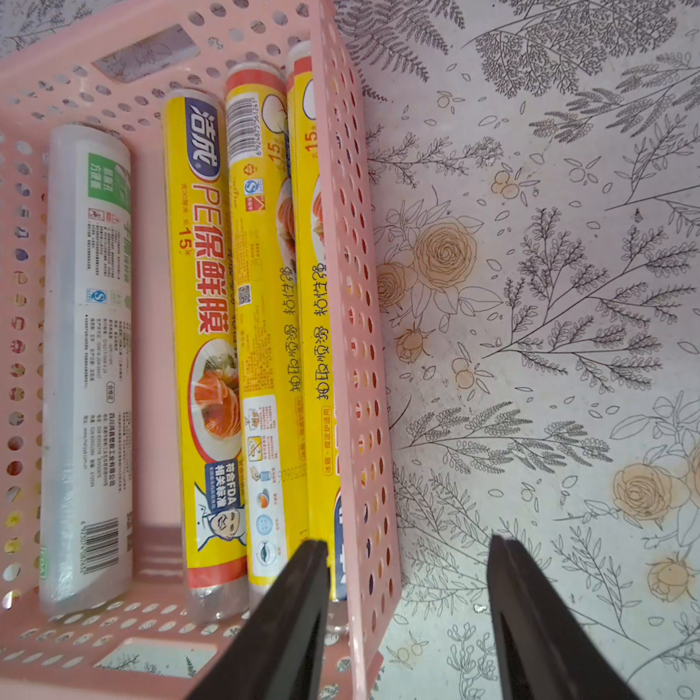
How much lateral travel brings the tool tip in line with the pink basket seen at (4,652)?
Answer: left 22.5 centimetres
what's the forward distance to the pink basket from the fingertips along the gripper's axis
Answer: 6.1 centimetres
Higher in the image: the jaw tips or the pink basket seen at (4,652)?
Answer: the jaw tips
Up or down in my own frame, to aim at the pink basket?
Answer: down
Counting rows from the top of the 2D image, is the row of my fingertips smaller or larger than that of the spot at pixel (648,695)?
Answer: smaller
